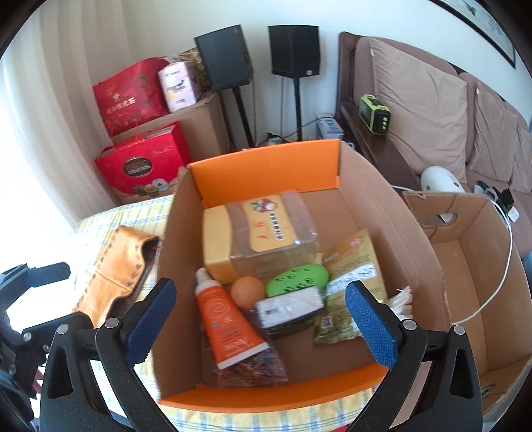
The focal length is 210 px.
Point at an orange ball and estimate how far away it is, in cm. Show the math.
Position in the image: (248, 291)
Edge pixels: (235, 303), (260, 280)
Apparent span = sqrt((260 - 235)^2 + (303 - 280)^2) = 34 px
Real span: about 3.7 cm
Depth = focal length * real span / apparent span = 210 * 3.7 / 34 = 22.9 cm
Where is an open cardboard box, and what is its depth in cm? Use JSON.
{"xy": [392, 233], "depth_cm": 20.5}
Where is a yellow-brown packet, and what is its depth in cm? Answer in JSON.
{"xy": [354, 285], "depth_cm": 9.7}
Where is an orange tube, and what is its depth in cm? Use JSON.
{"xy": [223, 326], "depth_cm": 18.2}
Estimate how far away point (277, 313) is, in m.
0.150
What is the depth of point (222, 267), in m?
0.210
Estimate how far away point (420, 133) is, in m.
0.520
